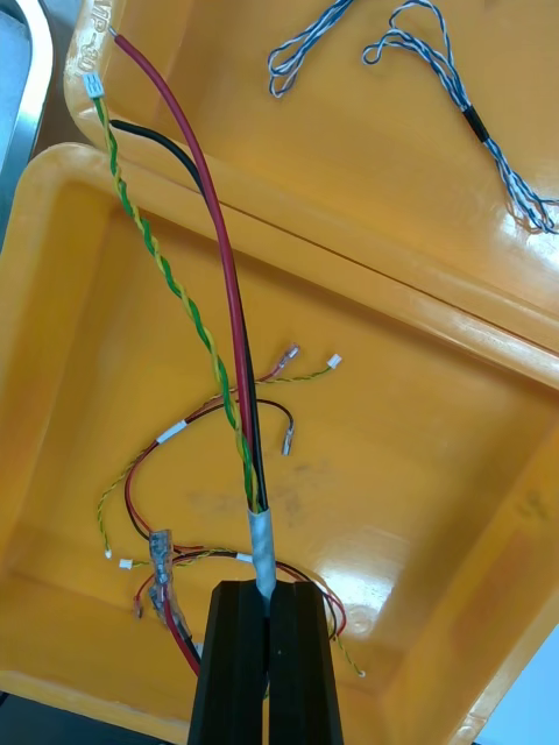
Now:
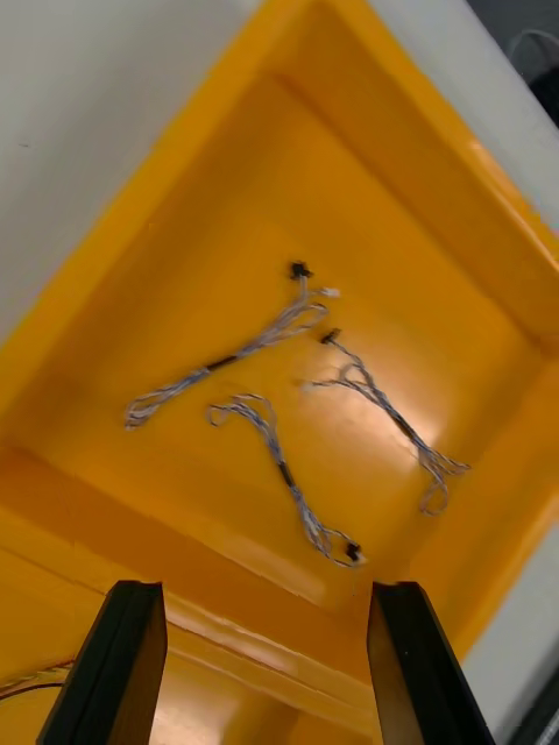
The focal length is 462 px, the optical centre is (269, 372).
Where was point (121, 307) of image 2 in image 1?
out of view
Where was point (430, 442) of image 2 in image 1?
out of view
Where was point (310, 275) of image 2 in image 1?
out of view
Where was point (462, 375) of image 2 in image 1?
out of view
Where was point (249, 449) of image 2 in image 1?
[423, 98]
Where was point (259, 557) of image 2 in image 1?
[455, 244]
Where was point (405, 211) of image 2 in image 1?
out of view
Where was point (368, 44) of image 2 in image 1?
out of view
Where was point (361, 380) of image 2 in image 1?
out of view
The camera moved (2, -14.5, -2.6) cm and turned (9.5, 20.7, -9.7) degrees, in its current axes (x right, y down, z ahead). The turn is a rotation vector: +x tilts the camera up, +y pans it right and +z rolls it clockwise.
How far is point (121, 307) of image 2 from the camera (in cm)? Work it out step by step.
In image 1: out of view, so can't triangulate
Depth ~ 26.5 cm
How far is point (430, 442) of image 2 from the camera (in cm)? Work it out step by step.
In image 1: out of view, so can't triangulate
Depth ~ 35.1 cm
